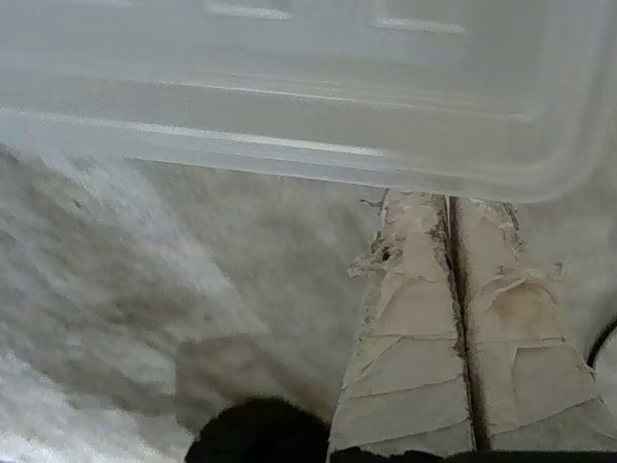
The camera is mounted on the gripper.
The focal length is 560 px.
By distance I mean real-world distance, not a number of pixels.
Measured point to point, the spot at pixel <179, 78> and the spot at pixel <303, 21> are 5.5 centimetres apart.
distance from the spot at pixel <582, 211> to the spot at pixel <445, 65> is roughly 9.6 centimetres
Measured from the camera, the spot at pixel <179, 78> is 20.5 centimetres away.
